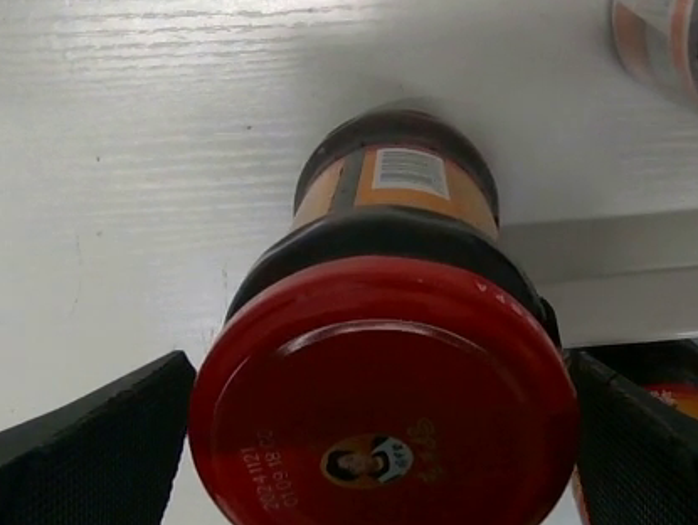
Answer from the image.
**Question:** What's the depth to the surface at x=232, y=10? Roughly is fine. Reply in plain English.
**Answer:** It's 21 centimeters away.

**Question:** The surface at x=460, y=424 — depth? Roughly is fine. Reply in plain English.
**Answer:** That's 10 centimeters.

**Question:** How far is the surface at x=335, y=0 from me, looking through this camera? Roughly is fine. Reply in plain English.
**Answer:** Somewhere near 21 centimeters.

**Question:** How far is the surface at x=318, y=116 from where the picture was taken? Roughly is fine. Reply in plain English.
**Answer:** The surface at x=318, y=116 sits about 22 centimeters away.

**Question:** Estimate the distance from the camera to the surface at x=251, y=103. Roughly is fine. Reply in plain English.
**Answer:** Close to 22 centimeters.

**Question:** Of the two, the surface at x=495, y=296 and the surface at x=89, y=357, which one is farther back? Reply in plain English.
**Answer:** The surface at x=89, y=357 is farther.

